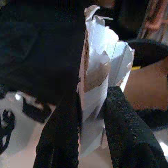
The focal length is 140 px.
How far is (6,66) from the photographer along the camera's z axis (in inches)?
18.48

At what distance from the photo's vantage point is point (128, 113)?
66 mm

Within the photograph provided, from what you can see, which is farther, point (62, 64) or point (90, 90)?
point (62, 64)

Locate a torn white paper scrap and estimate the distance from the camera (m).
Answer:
(100, 84), 0.072 m

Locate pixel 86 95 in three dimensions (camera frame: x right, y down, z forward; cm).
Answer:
(0.1, 0.6, 7.3)

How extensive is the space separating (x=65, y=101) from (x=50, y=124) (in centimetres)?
1.5

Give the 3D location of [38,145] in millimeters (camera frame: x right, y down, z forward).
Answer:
(-20, 27, 62)

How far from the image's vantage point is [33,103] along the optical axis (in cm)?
64.4

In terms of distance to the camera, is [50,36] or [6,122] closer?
[50,36]

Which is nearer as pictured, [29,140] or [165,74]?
[165,74]

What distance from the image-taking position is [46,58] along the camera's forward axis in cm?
43.5

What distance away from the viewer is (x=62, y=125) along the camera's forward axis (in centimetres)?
6.4

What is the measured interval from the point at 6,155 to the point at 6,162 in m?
0.029

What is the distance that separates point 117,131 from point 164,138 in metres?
0.569

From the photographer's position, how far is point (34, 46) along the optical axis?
45.5 cm

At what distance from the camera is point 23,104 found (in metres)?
0.654

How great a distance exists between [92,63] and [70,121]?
2.9 centimetres

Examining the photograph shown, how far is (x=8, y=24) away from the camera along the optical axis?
0.494 meters
